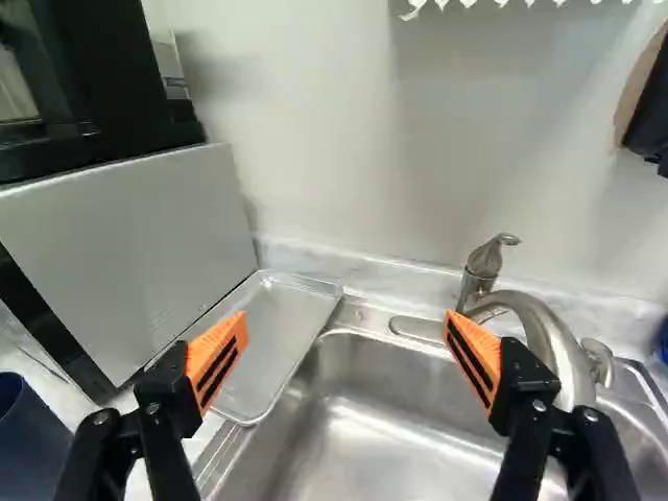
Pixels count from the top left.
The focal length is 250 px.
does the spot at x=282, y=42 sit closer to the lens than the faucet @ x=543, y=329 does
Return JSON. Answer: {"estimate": false}
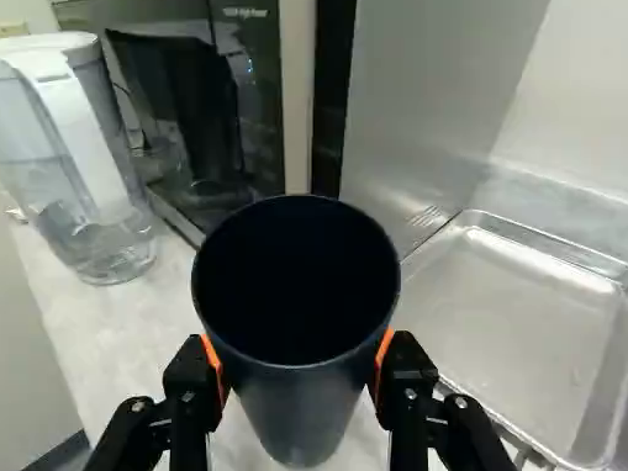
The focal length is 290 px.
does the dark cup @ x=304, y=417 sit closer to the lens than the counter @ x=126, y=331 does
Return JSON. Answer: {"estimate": true}
